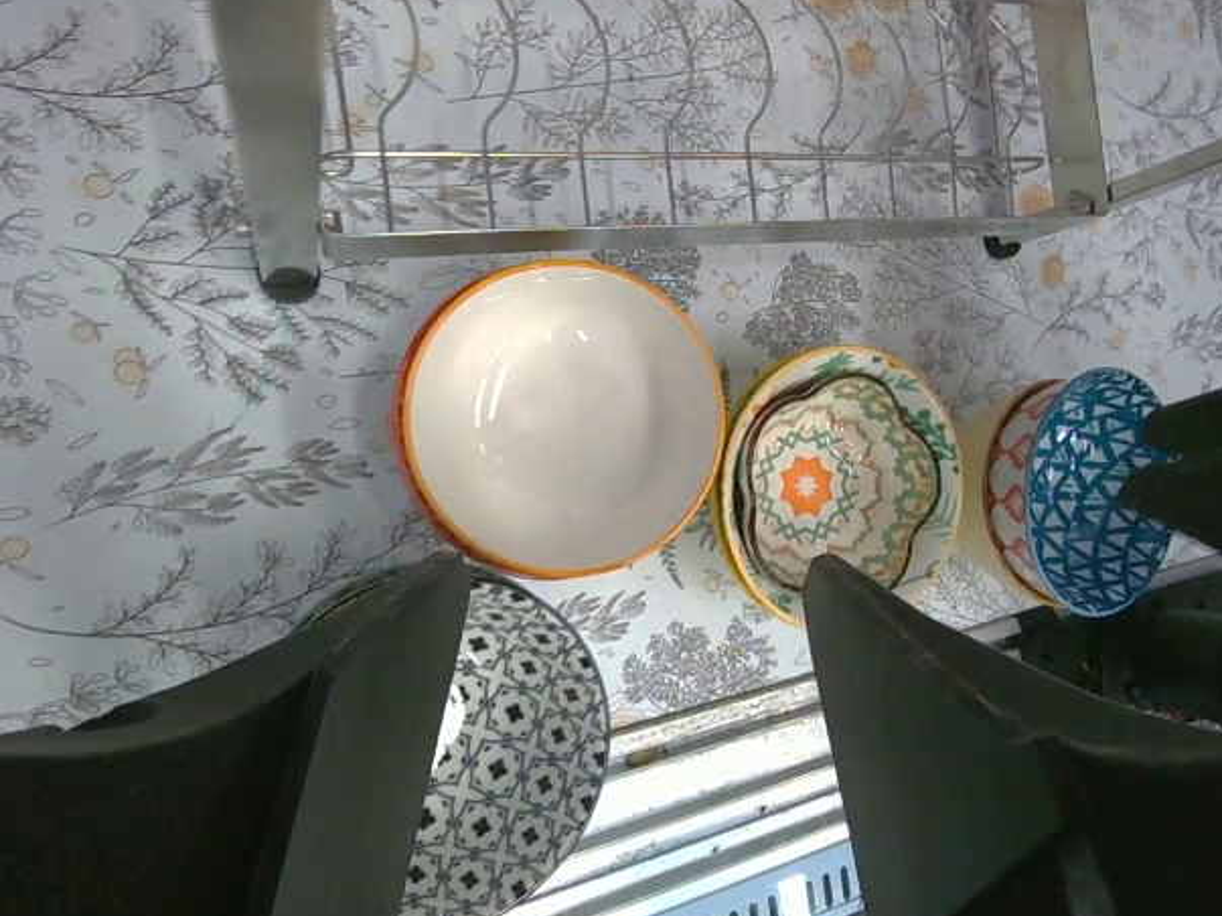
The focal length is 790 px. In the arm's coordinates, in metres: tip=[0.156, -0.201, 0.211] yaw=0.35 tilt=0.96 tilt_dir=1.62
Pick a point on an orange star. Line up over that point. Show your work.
Orange star: pixel (807, 491)
Spot straight below the gripper: (482, 531)
Error right in the image ≈ 0.156 m
Error up in the image ≈ 0.014 m
Image right, in the arm's axes = (cos(yaw), sin(yaw)) = (cos(0.35), sin(0.35)) = (0.939, 0.343)
Image up, in the arm's axes = (-sin(yaw), cos(yaw)) = (-0.343, 0.939)
Move = error right × image right + error up × image up = 0.156 × (0.939, 0.343) + 0.014 × (-0.343, 0.939) = (0.142, 0.067) m
Goal = tip + move = (0.156, -0.201) + (0.142, 0.067) = (0.298, -0.134) m
Distance to move = √(0.142² + 0.067²) = 0.157 m
Lined up already (within 0.02 m)? 0.157 ≥ 0.02, so no
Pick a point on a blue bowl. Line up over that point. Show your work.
Blue bowl: pixel (1101, 552)
Spot straight below the gripper: (482, 531)
Error right in the image ≈ 0.312 m
Error up in the image ≈ -0.017 m
Image right, in the arm's axes = (cos(yaw), sin(yaw)) = (cos(0.35), sin(0.35)) = (0.939, 0.343)
Image up, in the arm's axes = (-sin(yaw), cos(yaw)) = (-0.343, 0.939)
Move = error right × image right + error up × image up = 0.312 × (0.939, 0.343) + (-0.017) × (-0.343, 0.939) = (0.299, 0.091) m
Goal = tip + move = (0.156, -0.201) + (0.299, 0.091) = (0.455, -0.110) m
Distance to move = √(0.299² + 0.091²) = 0.313 m
Lined up already (within 0.02 m)? 0.313 ≥ 0.02, so no
